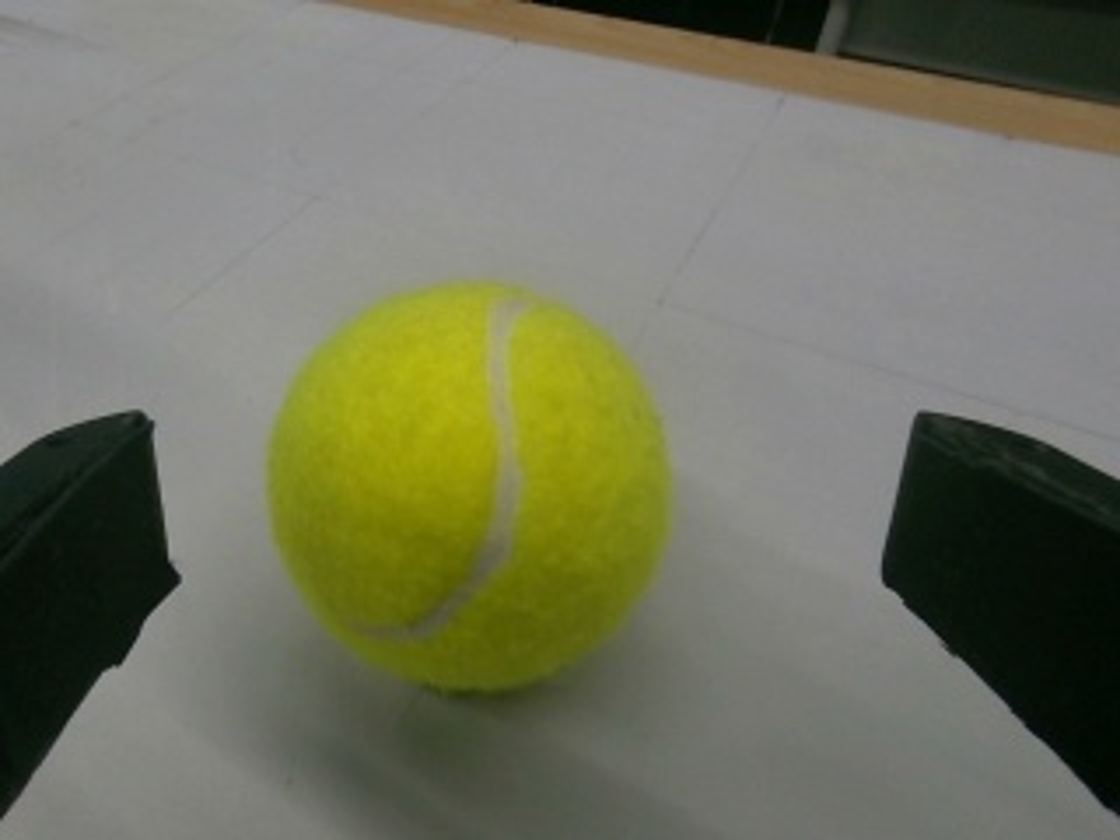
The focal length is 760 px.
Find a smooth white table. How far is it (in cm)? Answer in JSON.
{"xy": [859, 264], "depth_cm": 22.5}
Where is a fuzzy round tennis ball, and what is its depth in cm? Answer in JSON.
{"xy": [470, 484], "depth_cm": 9.8}
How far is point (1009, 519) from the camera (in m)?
0.076
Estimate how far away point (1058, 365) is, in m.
0.195
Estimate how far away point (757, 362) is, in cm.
19.8
